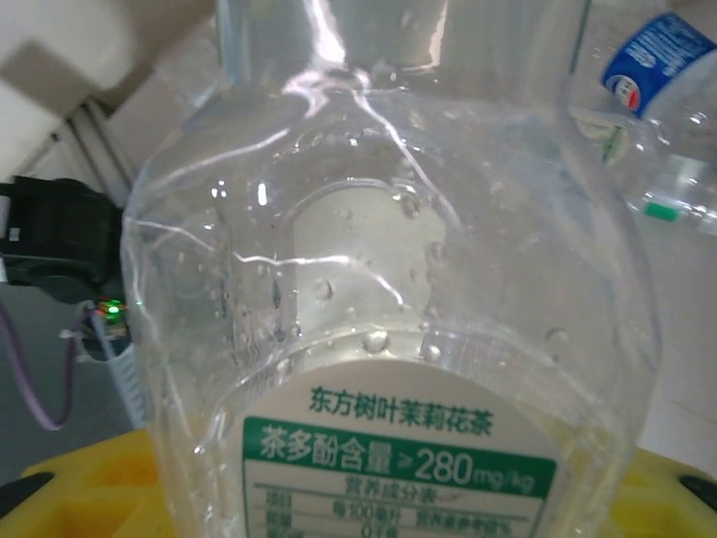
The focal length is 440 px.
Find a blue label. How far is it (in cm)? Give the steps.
Pixel: (668, 45)
Edges: (634, 36), (672, 79)
Size in the image = sqrt((672 - 634)**2 + (79 - 36)**2) = 57 px
Physical size ~ 3.8 cm
Distance = focal length * physical size / size in the image = 440 * 3.8 / 57 = 29.3 cm
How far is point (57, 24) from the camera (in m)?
0.519
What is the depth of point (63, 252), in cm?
32.6
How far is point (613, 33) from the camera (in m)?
0.300
